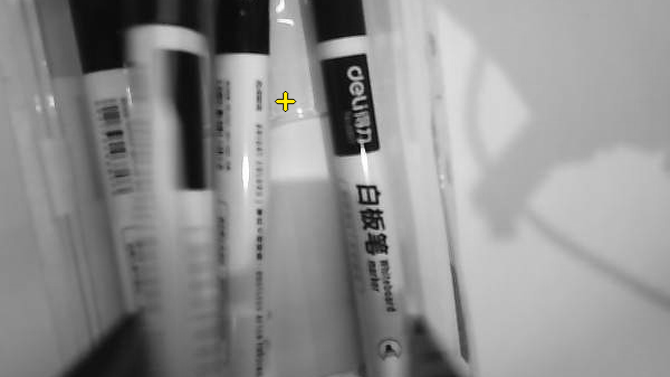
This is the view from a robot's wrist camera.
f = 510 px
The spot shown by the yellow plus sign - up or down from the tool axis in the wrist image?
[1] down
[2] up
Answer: [2]
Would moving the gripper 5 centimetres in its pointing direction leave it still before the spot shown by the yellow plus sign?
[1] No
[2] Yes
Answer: [2]
